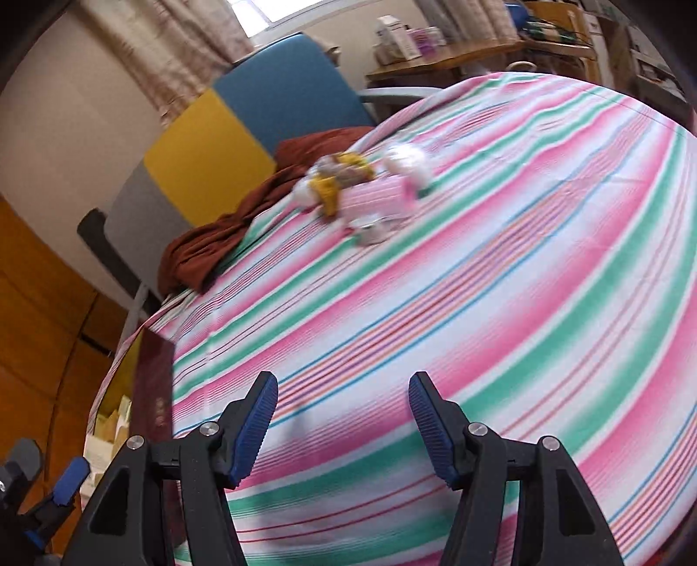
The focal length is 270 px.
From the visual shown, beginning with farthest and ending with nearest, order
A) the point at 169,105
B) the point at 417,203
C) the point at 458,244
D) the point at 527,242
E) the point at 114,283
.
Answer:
the point at 114,283, the point at 169,105, the point at 417,203, the point at 458,244, the point at 527,242

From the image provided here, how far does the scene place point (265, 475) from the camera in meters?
0.141

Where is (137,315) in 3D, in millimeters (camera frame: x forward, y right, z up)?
(833, -809, -46)

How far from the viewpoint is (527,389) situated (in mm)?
97

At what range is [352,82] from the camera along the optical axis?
0.899m

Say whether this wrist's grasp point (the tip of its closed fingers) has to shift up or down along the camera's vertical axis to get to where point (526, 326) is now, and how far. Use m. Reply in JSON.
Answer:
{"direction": "up", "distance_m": 0.025}

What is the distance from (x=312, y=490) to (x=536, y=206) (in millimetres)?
235

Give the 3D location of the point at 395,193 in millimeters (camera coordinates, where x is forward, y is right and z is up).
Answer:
(205, 44, 91)

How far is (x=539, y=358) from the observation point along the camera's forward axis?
101mm

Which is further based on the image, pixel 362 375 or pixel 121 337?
pixel 121 337

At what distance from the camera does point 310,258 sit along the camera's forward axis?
10.05 inches

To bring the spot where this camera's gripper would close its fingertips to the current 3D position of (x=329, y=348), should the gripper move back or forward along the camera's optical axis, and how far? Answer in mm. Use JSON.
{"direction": "forward", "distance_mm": 48}

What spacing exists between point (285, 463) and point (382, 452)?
0.063m

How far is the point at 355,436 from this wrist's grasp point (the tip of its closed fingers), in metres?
0.035

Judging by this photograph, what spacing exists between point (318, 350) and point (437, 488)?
118 mm

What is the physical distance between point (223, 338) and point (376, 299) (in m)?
0.169

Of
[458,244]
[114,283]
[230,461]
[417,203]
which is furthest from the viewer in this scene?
[114,283]

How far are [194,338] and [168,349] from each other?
54mm

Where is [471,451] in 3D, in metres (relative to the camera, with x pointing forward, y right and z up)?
(0.066, 0.040, -0.045)

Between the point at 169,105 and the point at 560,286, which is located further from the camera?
the point at 169,105

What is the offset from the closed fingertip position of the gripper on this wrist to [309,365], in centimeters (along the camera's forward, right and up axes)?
(4.9, -2.4, -0.5)

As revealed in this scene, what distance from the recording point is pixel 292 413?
16.0 cm

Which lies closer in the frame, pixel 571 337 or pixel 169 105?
pixel 571 337

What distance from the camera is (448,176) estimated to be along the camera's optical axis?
21.6cm

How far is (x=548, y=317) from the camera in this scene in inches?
4.27

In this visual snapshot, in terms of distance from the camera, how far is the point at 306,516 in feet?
0.367

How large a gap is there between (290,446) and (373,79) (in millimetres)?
1280
